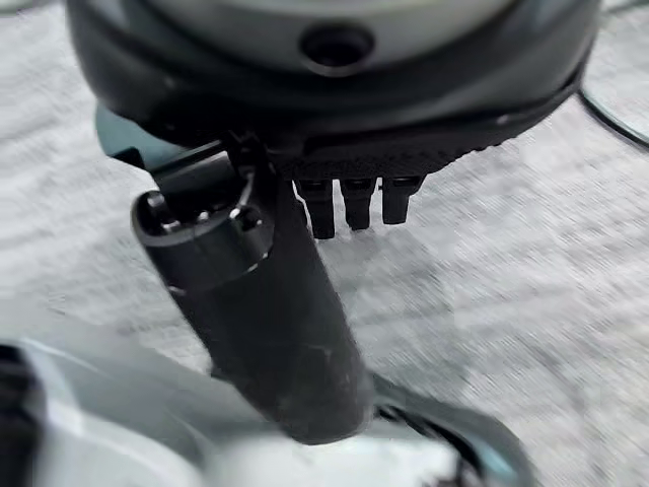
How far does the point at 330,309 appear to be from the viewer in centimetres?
7.5

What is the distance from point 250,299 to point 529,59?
0.060 metres

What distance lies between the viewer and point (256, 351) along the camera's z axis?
70 millimetres

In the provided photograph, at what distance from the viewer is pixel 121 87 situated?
1.92 inches

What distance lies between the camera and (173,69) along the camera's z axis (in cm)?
4.4

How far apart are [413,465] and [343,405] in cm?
7.8

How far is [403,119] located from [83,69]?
53 millimetres

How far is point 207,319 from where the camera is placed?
0.064m

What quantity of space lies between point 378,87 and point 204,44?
24 millimetres

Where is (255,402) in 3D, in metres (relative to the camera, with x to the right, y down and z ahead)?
(-0.018, 0.038, 0.079)

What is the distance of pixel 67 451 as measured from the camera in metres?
0.128

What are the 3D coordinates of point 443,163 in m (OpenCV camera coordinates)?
(0.027, -0.020, 0.069)

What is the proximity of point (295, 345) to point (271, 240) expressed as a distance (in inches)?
1.03

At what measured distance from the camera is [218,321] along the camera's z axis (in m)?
0.064

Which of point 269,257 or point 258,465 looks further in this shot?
point 258,465

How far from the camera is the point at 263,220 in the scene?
0.197ft

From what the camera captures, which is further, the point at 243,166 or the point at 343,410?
the point at 343,410

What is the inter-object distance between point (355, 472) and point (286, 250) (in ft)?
0.391

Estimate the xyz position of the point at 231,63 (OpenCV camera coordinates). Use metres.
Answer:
(-0.013, -0.026, 0.043)

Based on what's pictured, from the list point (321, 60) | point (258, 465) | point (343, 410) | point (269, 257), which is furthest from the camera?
point (258, 465)

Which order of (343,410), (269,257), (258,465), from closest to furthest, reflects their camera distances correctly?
(269,257)
(343,410)
(258,465)

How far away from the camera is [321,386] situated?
0.081m

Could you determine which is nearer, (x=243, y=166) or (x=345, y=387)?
(x=243, y=166)
